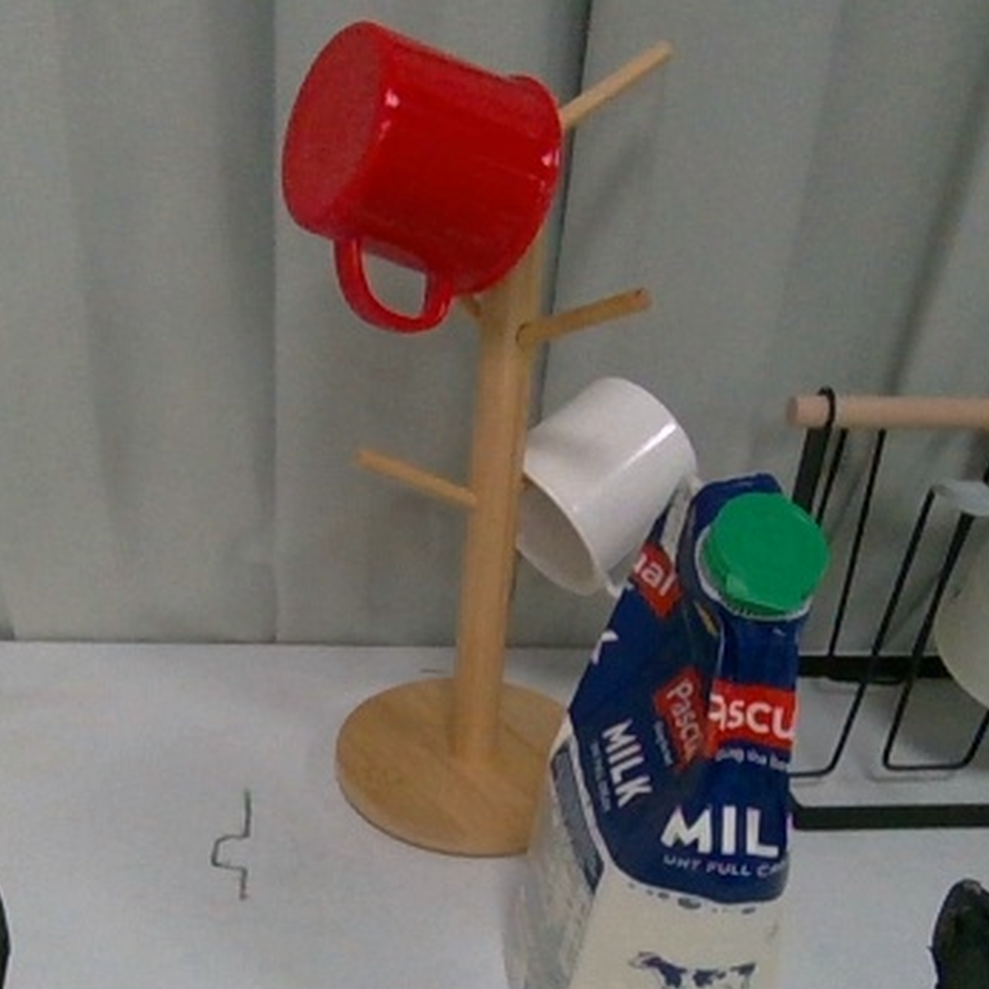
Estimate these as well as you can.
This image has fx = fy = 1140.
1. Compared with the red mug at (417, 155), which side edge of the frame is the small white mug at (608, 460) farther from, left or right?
left
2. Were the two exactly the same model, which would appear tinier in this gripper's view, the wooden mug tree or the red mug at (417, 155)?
the wooden mug tree
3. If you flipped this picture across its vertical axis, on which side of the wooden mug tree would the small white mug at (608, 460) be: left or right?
left
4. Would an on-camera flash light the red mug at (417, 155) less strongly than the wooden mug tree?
no
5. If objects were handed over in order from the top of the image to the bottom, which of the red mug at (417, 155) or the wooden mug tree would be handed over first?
the red mug
